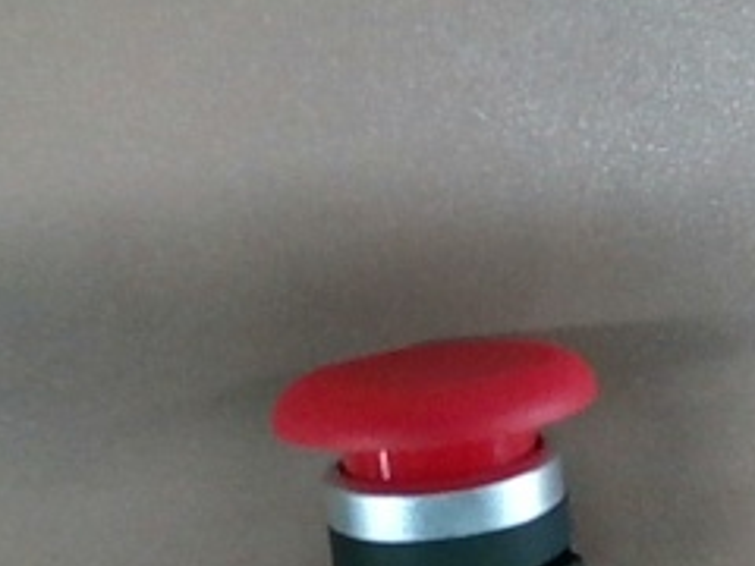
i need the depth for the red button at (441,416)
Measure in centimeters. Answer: 14.8 centimeters, roughly.
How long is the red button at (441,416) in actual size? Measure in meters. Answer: I'd say 0.037 meters.
